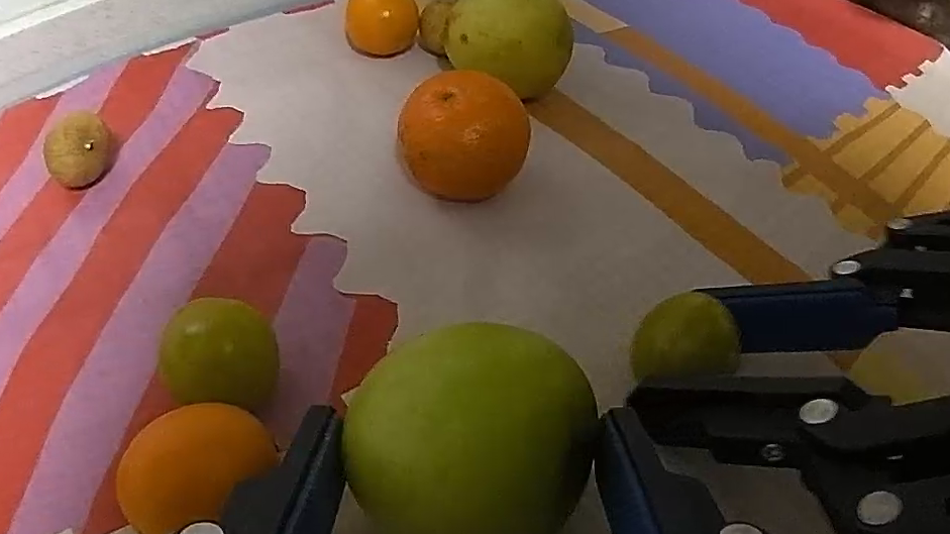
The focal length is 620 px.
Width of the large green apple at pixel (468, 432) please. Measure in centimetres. approx. 5 centimetres
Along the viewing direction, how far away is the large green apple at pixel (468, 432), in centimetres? approx. 10 centimetres
